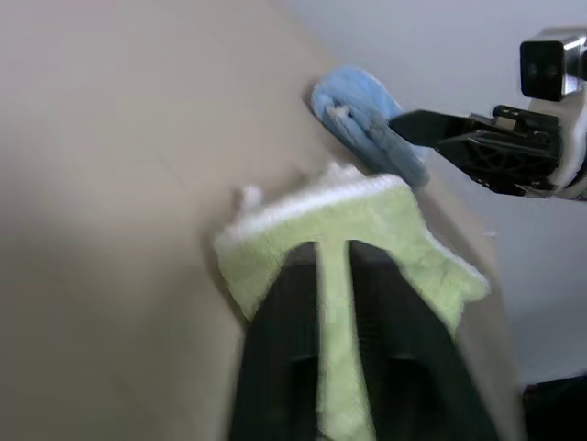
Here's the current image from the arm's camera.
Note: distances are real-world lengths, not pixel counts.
Q1. What distance is there between the spot at pixel x=526, y=132 and the spot at pixel x=101, y=240?
A1. 0.269 meters

Q2. I need to know which of the spot at pixel x=528, y=186 and the spot at pixel x=179, y=196 is farther from the camera.
A2. The spot at pixel x=528, y=186

Q3. How far does the spot at pixel x=257, y=274 lie from the point of view of this shot?
A3. 0.145 meters

Q4. Which object, the spot at pixel x=526, y=132 or the spot at pixel x=101, y=240, has more distance to the camera?
A4. The spot at pixel x=526, y=132

Q5. Where along the depth axis is the spot at pixel x=127, y=332, counting from the camera?
A5. 0.115 meters

Q6. Is the spot at pixel x=151, y=331 more distant from the camera than 0.08 meters? (yes/no)
A6. Yes

Q7. What's the spatial distance between the spot at pixel x=151, y=331 and the spot at pixel x=179, y=196?
A7. 0.067 meters

Q8. Give an estimate of the distance between the spot at pixel x=257, y=274 and the spot at pixel x=528, y=186.
A8. 0.220 meters

